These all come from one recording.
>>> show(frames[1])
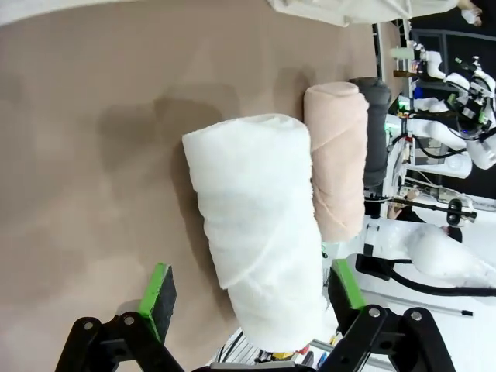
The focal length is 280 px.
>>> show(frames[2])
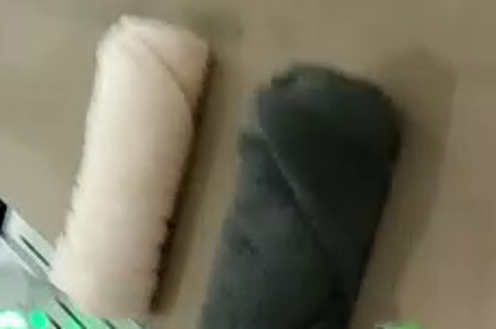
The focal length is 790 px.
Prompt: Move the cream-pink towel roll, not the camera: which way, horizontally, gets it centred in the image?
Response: right

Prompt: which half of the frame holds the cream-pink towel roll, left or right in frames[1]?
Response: right

